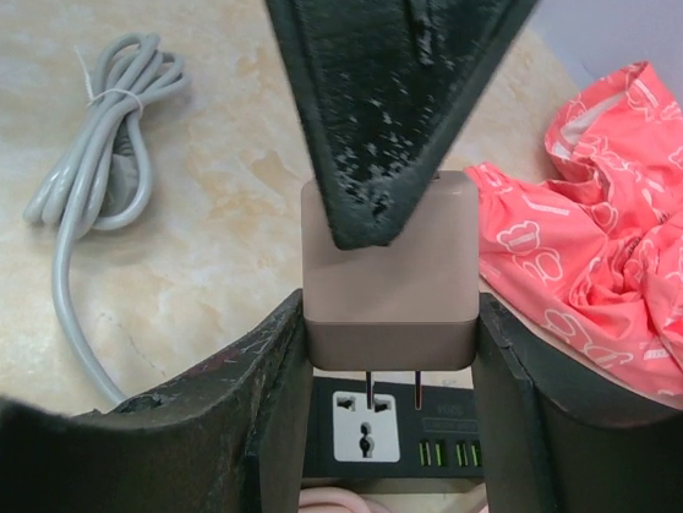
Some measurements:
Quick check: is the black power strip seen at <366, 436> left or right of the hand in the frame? left
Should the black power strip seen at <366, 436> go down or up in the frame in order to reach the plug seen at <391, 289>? up
